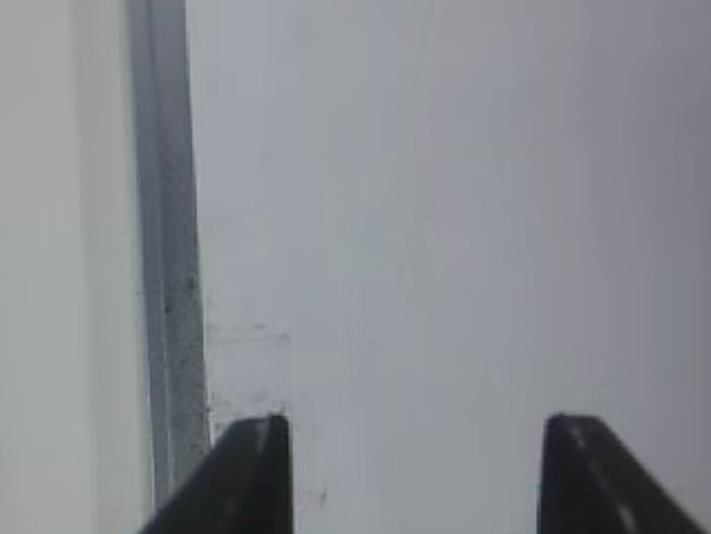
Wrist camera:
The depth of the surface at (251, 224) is 34 centimetres.
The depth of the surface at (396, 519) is 35 centimetres.
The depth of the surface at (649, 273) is 37 centimetres.
